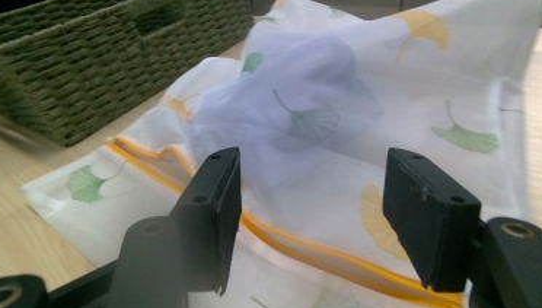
Looking at this photo, is the point at (41, 81) farther from the camera than the point at (290, 127)? yes
does the point at (32, 183) sit further than 69 centimeters away from the lens no
Estimate the distance between the camera and the point at (341, 162). ~25.1 centimeters
For the log: distance between the point at (290, 127) and the point at (341, 162)? ~5.1 centimeters
depth from camera for the point at (459, 167) ~23.3 centimeters
The point at (41, 81) from the point at (236, 135), distance? ~23.9 centimeters
From where the camera is, is the point at (274, 209) the more distant one compared to the point at (236, 135)? no
